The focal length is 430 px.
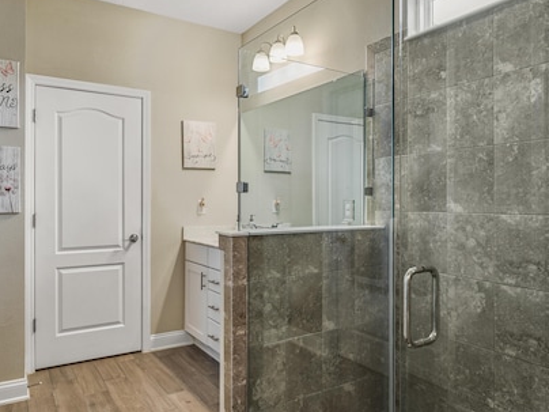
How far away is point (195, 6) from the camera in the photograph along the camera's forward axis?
3.38 metres

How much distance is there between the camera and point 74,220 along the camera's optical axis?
3.17 meters

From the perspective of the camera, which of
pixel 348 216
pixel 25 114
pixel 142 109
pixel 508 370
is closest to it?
pixel 508 370

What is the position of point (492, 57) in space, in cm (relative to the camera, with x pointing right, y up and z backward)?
(81, 55, -160)

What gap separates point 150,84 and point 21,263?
170cm

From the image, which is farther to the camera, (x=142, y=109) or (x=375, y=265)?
(x=142, y=109)

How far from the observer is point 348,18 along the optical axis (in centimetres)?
190

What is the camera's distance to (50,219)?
309 centimetres

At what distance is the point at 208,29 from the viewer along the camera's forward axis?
3792 millimetres

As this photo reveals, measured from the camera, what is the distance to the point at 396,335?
1.89 meters

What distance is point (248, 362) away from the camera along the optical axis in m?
1.95

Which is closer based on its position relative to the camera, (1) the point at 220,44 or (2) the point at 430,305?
(2) the point at 430,305

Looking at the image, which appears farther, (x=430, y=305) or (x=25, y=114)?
(x=25, y=114)

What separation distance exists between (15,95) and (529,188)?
9.07 ft

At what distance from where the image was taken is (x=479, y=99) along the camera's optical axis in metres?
1.65

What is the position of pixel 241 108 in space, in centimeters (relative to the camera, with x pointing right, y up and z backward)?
(-18, 54, -232)

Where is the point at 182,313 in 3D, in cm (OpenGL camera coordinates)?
(-78, -91, -366)

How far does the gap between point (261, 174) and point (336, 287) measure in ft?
2.15

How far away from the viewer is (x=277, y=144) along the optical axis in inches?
82.9

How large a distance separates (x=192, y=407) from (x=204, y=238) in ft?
4.65

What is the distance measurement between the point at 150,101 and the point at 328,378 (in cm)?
255

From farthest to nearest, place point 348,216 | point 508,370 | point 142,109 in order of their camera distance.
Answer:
point 142,109
point 348,216
point 508,370

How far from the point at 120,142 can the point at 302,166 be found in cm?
191
